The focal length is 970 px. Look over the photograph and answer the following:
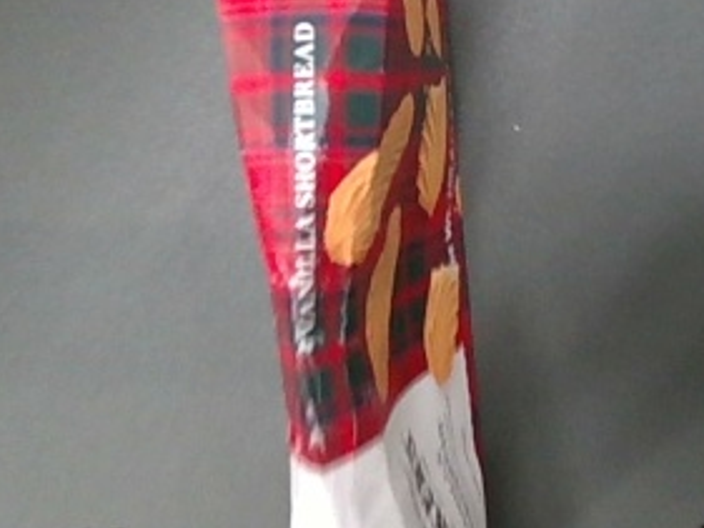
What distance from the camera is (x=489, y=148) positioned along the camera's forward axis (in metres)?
0.32

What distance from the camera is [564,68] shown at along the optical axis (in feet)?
1.00

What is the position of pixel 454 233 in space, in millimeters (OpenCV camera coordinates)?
(34, -10, 313)

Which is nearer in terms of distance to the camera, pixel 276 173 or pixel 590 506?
pixel 276 173

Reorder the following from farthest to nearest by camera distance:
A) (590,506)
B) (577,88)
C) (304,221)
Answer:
(590,506) → (577,88) → (304,221)

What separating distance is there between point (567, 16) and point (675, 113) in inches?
1.85

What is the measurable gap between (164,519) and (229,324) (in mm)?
75

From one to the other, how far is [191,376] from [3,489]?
0.265ft

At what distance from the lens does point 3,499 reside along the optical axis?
1.196 ft

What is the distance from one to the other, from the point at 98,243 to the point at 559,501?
18.0 cm

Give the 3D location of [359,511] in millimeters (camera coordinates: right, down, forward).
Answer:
(2, 58, 230)

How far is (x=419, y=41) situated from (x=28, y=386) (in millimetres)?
194

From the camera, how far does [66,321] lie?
1.146 feet

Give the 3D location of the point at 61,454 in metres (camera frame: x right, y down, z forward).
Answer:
(-0.100, 0.066, 0.358)

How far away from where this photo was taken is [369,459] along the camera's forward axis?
9.11 inches

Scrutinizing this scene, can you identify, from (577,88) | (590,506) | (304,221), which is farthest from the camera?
(590,506)

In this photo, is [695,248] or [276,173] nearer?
[276,173]

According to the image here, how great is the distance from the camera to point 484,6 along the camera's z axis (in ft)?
1.01

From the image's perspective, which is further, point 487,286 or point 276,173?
point 487,286

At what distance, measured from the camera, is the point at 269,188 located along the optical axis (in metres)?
0.22

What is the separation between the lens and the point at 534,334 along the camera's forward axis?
12.72 inches

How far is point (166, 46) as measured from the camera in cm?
32.7

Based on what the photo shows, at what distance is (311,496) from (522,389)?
120mm
